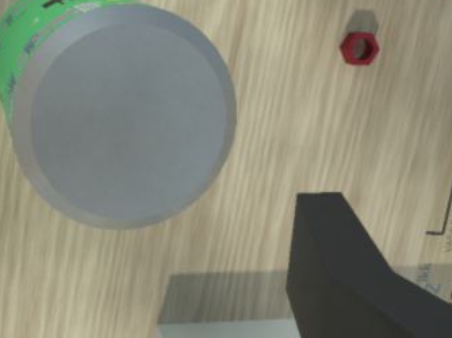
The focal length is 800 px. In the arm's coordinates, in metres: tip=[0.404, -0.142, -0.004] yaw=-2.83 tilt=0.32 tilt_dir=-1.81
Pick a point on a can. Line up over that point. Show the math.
Can: pixel (113, 106)
Where the gripper would land: (76, 175)
Offset right in the picture ~ 0.009 m
Offset up in the picture ~ 0.016 m
Picture right, in the arm's axes = (cos(yaw), sin(yaw)) = (cos(-2.83), sin(-2.83)) = (-0.952, -0.307)
Picture up, in the arm's axes = (-sin(yaw), cos(yaw)) = (0.307, -0.952)
Move = offset right * picture right + offset up * picture up = 0.009 * (-0.952, -0.307) + 0.016 * (0.307, -0.952) = (-0.004, -0.018) m
Target = tip + move = (0.404, -0.142) + (-0.004, -0.018) = (0.400, -0.160) m
Length of the move = sqrt((-0.004)**2 + (-0.018)**2) = 0.018 m
Lined up before moving (within 0.02 m)? 0.018 < 0.02, so yes
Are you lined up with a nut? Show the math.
Nut: pixel (367, 53)
Where the gripper would land: (76, 175)
Offset right in the picture ~ 0.138 m
Offset up in the picture ~ 0.006 m
Picture right, in the arm's axes = (cos(yaw), sin(yaw)) = (cos(-2.83), sin(-2.83)) = (-0.952, -0.307)
Picture up, in the arm's axes = (-sin(yaw), cos(yaw)) = (0.307, -0.952)
Move = offset right * picture right + offset up * picture up = 0.138 * (-0.952, -0.307) + 0.006 * (0.307, -0.952) = (-0.130, -0.048) m
Target = tip + move = (0.404, -0.142) + (-0.130, -0.048) = (0.274, -0.190) m
Length of the move = sqrt((-0.130)**2 + (-0.048)**2) = 0.139 m
Lined up (within 0.02 m)? 0.139 >= 0.02, so no
